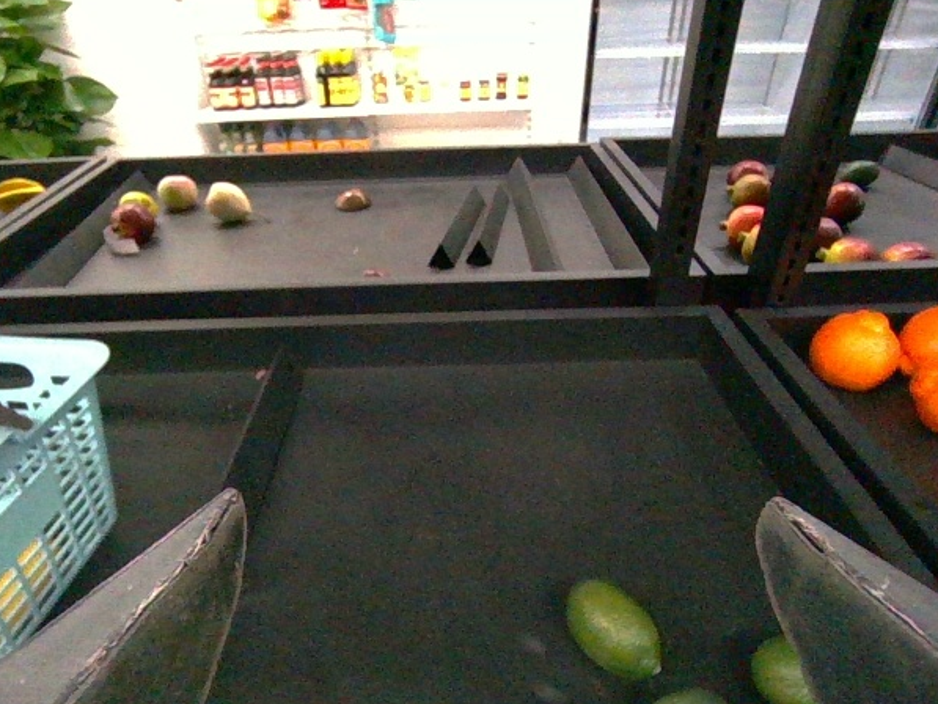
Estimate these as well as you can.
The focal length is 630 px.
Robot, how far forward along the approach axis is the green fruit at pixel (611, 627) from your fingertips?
I'd say 24.2cm.
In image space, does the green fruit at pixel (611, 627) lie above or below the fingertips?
The green fruit at pixel (611, 627) appears below the fingertips in the picture.
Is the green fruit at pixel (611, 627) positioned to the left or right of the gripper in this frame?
Right.
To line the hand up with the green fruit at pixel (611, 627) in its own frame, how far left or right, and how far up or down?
It's 11.6cm to the right and 33.7cm down.
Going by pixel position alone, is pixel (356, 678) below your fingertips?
Yes.
